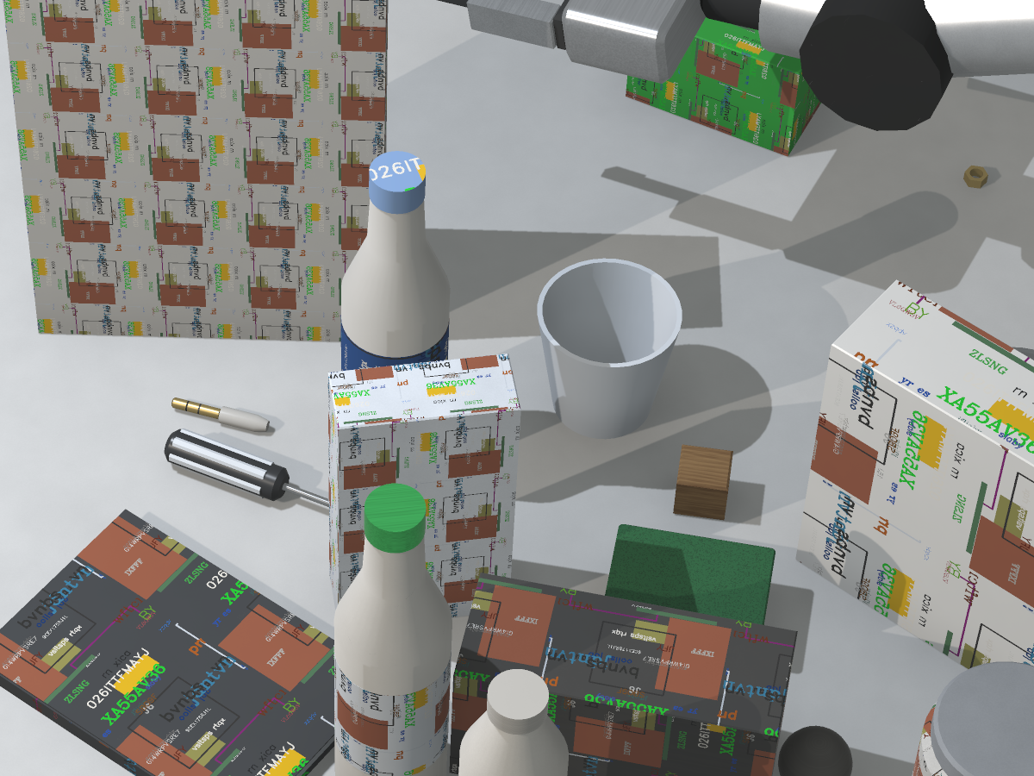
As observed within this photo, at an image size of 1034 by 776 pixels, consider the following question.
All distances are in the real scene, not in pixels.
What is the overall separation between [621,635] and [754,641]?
0.070 m

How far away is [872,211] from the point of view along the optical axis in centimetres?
209.8

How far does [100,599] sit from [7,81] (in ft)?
1.396

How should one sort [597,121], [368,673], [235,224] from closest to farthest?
[368,673] < [235,224] < [597,121]

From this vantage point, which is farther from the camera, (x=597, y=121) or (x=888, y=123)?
(x=597, y=121)

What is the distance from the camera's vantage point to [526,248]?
6.781 feet

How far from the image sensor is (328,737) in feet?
5.955

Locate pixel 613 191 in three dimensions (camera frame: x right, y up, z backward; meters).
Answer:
(0.060, 0.122, -2.101)

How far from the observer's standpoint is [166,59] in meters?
1.834

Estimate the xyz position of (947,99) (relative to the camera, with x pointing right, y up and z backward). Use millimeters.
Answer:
(276, 185, -2165)

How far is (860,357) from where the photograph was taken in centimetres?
177.1

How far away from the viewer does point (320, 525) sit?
1923mm

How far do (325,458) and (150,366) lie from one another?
0.125 meters

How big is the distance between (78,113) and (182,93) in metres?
0.060

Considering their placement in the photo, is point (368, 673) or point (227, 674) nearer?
point (368, 673)

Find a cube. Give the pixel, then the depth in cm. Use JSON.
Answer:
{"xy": [702, 482], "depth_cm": 191.6}

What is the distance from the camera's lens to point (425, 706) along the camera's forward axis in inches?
67.95

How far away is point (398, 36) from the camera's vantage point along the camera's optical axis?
2183 mm

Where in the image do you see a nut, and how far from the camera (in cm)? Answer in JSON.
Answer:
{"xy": [976, 172], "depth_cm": 211.9}
